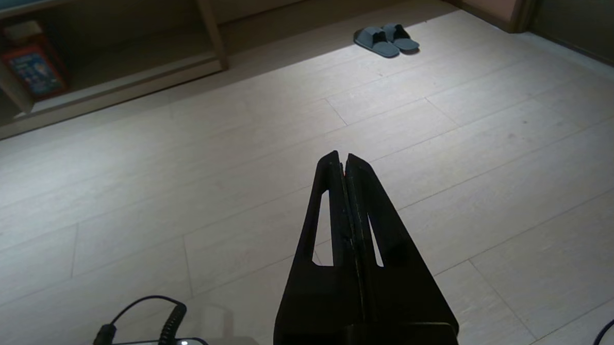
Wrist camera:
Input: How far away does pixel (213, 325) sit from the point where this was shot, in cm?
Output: 74.4 cm
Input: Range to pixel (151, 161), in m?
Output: 1.167 m
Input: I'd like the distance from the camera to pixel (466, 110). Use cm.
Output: 112.3 cm
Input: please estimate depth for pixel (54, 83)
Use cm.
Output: 141.5 cm
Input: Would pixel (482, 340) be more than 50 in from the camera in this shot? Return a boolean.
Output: false
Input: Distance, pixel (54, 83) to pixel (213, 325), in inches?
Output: 50.7 in
